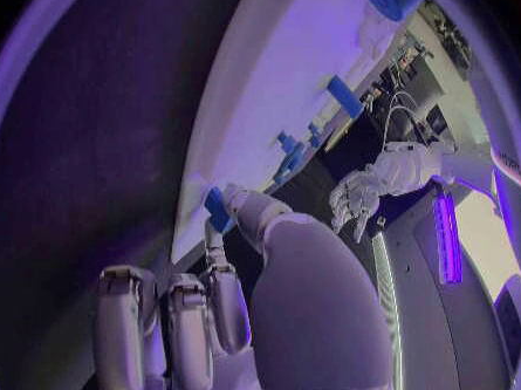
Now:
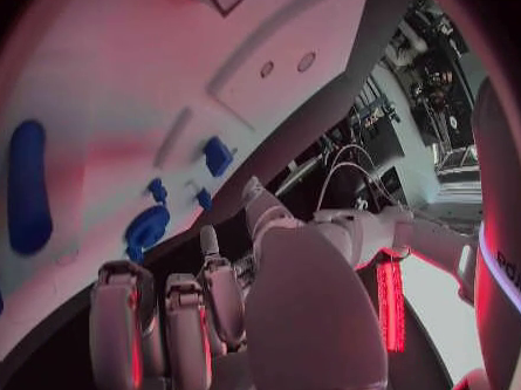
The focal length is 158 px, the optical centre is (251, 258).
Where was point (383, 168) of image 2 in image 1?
[427, 107]
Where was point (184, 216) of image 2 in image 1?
hidden
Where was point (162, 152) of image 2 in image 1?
[320, 112]
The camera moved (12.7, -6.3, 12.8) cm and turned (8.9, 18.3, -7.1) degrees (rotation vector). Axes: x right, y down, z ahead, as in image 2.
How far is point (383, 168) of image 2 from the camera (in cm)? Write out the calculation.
In image 1: (427, 107)
Lens distortion: too large to triangulate
Depth by eye ~ 94.0 cm
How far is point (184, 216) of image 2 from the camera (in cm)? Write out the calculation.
In image 1: hidden, so can't triangulate
Depth by eye ~ 27.0 cm
